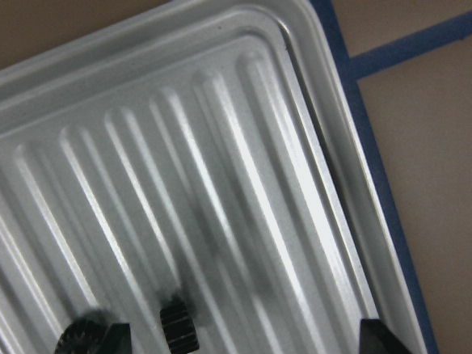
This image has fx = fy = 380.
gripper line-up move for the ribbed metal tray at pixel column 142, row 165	left by 4cm / up by 7cm
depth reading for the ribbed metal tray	16cm
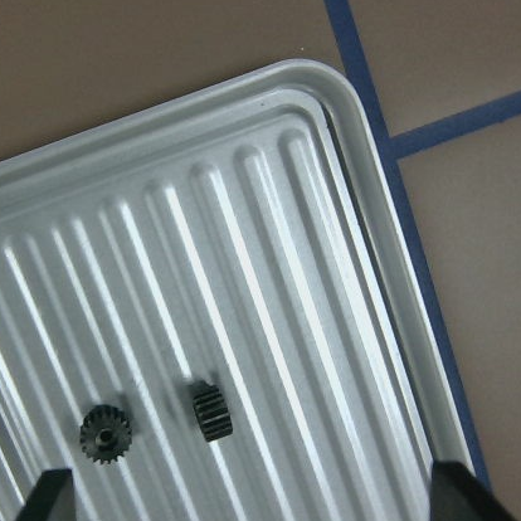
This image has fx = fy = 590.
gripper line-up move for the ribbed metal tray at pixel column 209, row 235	left by 1cm / up by 6cm
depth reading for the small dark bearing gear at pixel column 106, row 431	24cm
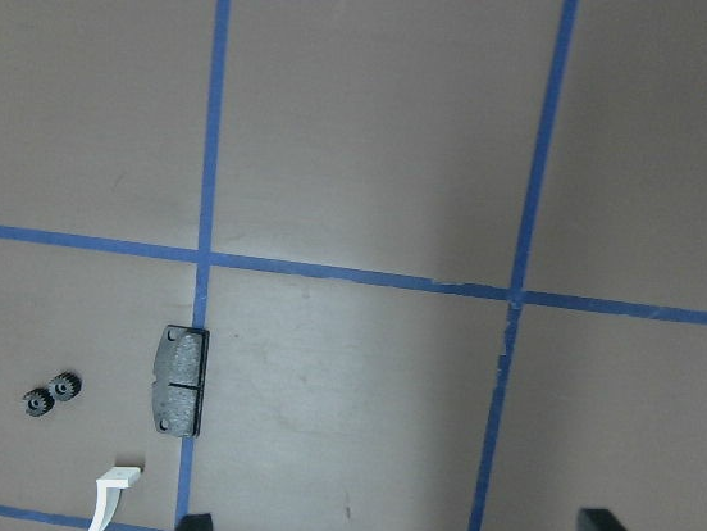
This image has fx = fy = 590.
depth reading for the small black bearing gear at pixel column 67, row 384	47cm
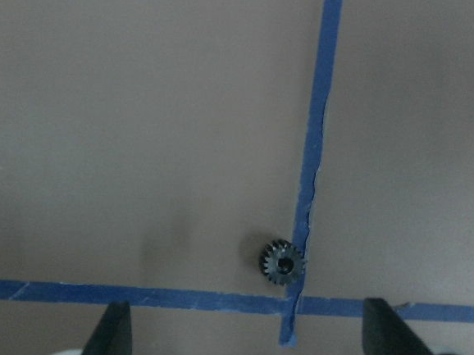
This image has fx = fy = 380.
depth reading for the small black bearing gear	20cm
